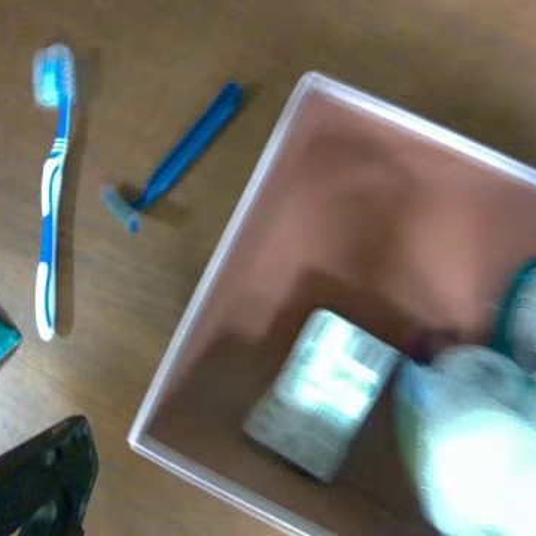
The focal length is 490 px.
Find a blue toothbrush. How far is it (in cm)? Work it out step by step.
Location: (54, 64)
Edges: (54, 45), (54, 332)
Size in pixels = 332 - 45 = 287 px
Physical size: about 19.2 cm
Distance = focal length * physical size / size in pixels = 490 * 19.2 / 287 = 32.8 cm
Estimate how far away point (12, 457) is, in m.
0.074
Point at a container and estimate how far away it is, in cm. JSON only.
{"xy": [392, 222], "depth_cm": 30.9}
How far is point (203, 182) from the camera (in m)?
0.319
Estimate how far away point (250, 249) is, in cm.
31.2
